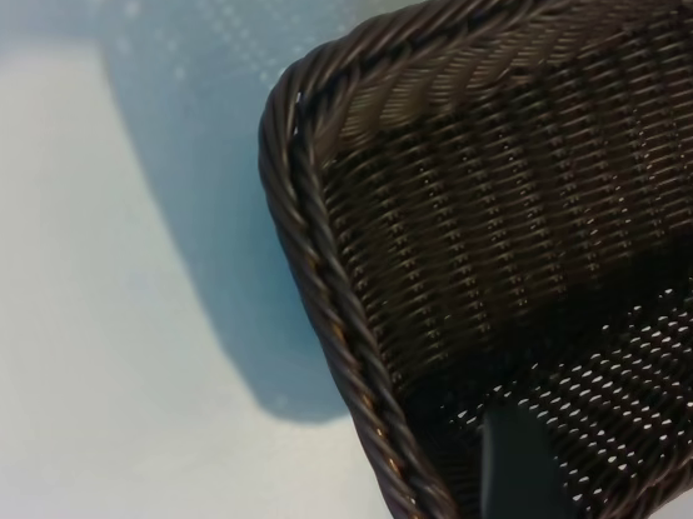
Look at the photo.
### Camera-wise, the point at 515,241 or the point at 192,58, which is closer? Answer in JSON.
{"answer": "point at 192,58"}

### How far is the point at 154,362 located from the point at 515,241? Give it in meters. Answer in JSON.
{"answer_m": 0.193}

### i need the depth for the point at 154,362
Give it in meters. Answer in JSON.
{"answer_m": 0.306}

### Which of these is closer to the viewer: the point at 108,128 or the point at 569,148? Answer in JSON.
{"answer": "point at 108,128"}

### What distance separates the point at 192,58 from the point at 30,483? Give it in meters. Answer in JSON.
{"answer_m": 0.202}

### how far away is the point at 30,483 from the camera in this shot
Give it in meters. Answer in JSON.
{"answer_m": 0.297}

### How distant is the point at 108,128 from the point at 569,148? Give it in meters. Answer in JSON.
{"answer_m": 0.234}

